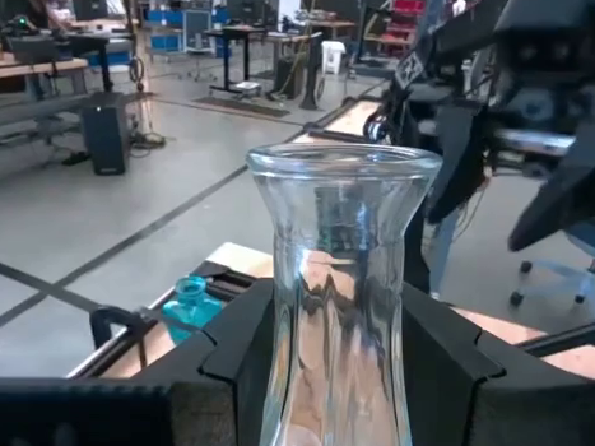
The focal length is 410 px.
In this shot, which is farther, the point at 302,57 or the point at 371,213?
the point at 302,57

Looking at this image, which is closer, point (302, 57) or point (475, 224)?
point (475, 224)

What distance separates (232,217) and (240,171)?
2.984ft

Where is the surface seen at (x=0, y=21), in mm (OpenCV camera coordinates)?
(-2474, -1683, 3399)

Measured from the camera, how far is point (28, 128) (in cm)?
362.2

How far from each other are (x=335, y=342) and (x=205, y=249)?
2.547m

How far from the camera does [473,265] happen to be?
245.5 centimetres

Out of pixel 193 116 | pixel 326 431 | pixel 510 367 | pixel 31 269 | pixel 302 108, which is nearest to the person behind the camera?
pixel 510 367

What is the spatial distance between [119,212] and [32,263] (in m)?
0.724

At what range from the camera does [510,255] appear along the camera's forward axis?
257.8cm

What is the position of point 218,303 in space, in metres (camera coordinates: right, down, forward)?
(-0.121, 0.124, 0.631)

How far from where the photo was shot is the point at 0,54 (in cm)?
318.3

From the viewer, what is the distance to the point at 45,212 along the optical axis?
2858mm

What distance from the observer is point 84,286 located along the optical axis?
2.167 meters

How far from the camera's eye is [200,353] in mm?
65

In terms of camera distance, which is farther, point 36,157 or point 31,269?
point 36,157

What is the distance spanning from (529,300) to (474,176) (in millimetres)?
2224

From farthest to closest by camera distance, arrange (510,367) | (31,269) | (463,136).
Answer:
(31,269)
(463,136)
(510,367)

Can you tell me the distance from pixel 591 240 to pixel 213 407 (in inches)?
89.11

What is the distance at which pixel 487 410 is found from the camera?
0.059 m

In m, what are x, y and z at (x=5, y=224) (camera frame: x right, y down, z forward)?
(-1.913, 0.012, 2.668)

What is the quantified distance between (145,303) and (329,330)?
2154mm

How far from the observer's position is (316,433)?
0.086 meters
